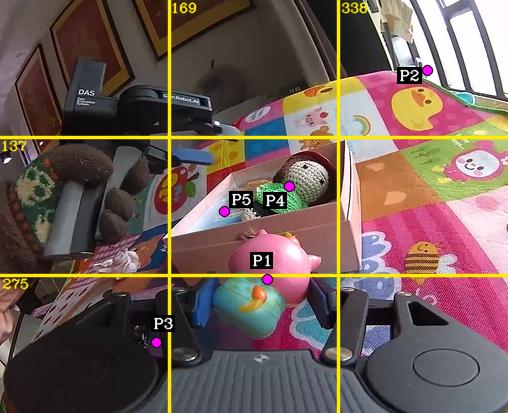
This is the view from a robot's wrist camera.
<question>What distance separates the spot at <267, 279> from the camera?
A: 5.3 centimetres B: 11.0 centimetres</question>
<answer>B</answer>
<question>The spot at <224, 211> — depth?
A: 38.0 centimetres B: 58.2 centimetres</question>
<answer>A</answer>
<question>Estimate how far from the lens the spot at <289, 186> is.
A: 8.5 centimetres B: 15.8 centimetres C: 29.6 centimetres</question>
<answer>C</answer>
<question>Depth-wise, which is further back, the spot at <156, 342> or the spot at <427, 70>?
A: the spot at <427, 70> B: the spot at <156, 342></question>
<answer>A</answer>
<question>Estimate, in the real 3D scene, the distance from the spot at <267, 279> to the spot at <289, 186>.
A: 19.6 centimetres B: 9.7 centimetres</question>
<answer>A</answer>
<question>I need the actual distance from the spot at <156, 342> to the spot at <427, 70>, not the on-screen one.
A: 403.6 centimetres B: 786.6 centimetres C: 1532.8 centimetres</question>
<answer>A</answer>
